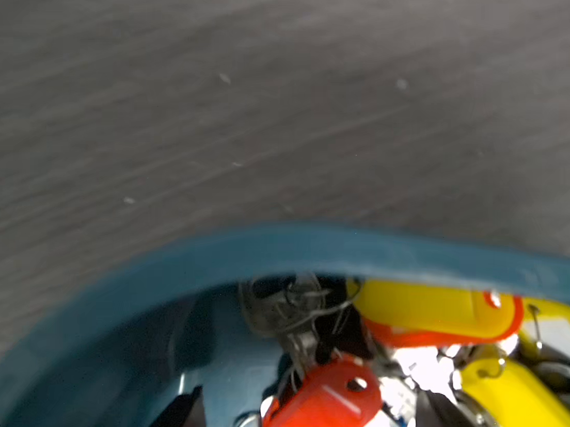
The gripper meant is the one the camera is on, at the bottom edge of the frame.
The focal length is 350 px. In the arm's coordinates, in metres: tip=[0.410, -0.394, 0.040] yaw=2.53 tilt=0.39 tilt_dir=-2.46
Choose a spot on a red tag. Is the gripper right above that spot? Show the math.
Red tag: pixel (337, 401)
Going straight down, the gripper lands at: (301, 411)
Gap right in the picture ≈ 0.010 m
Gap up in the picture ≈ 0.002 m
Picture right, in the arm's axes = (cos(yaw), sin(yaw)) = (cos(2.53), sin(2.53)) = (-0.819, 0.574)
Picture up, in the arm's axes = (-sin(yaw), cos(yaw)) = (-0.574, -0.819)
Move = gap right × picture right + gap up × picture up = 0.010 × (-0.819, 0.574) + 0.002 × (-0.574, -0.819) = (-0.009, 0.004) m
Target = tip + move = (0.410, -0.394) + (-0.009, 0.004) = (0.401, -0.390) m
Distance to move = √((-0.009)² + 0.004²) = 0.010 m
Lined up (within 0.02 m)? 0.010 < 0.02, so yes
